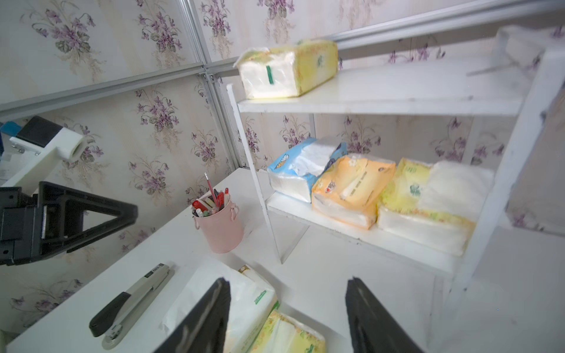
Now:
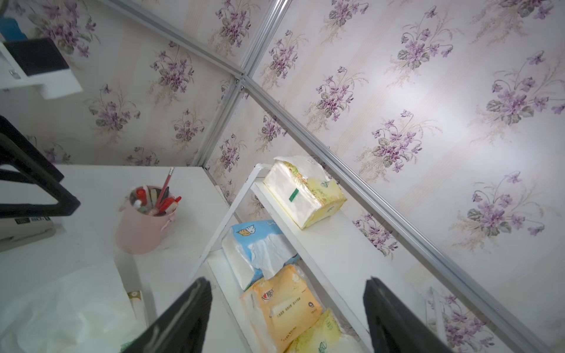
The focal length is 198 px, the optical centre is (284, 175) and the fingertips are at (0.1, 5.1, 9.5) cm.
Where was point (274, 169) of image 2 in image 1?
[242, 76]
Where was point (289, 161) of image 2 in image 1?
[245, 54]
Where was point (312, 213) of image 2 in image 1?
[293, 69]
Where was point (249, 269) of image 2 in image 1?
[300, 180]
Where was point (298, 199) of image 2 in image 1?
[275, 74]
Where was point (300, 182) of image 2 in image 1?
[266, 59]
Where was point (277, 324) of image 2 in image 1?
[353, 200]
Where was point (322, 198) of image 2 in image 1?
[292, 48]
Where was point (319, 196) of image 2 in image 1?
[289, 49]
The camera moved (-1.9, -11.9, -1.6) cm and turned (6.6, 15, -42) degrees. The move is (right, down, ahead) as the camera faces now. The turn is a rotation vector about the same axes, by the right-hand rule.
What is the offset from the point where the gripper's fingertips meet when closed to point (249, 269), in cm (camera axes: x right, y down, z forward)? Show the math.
Match in image 1: (300, 180)
Lens distortion: small, but non-square pixels can throw off triangulation
Depth by eye ≈ 33.3 cm
Right of the camera ≈ -5.8 cm
Down from the camera ≈ 14.7 cm
From the fingertips = (right, down, depth) - fingertips = (-5.8, 14.7, 33.3) - (0.1, 5.1, 9.5) = (-5.9, 9.6, 23.8) cm
If I closed now, would that point be between the fingertips? no
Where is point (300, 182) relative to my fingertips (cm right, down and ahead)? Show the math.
Match in image 1: (266, 59)
Lens distortion: small
Without the rotation = (266, 59) rotated by (-6.6, -15, 42) degrees = (291, 85)
Shift in y = 85 - 182 = -97 px
Pixels from centre = 85 - 175 = -90 px
Depth = (focal length × move down - pixels from centre × move ahead) / shift = (198 × (-11.9) - (-90) × (-1.6)) / (-97) = (-2356.2 - 144) / (-97) = -2500.2 / (-97) = 25.8 cm
Right of the camera = (x - centre x) × depth / focal length = (300 - 284) × 25.8 / 198 = 2.1 cm
Down from the camera = (y - centre y) × depth / focal length = (182 - 175) × 25.8 / 198 = 0.9 cm
From the fingertips = (right, down, depth) - fingertips = (2.1, 0.9, 25.8) - (0.1, 5.1, 9.5) = (2.0, -4.2, 16.3) cm
If I closed now, would that point be between the fingertips? no
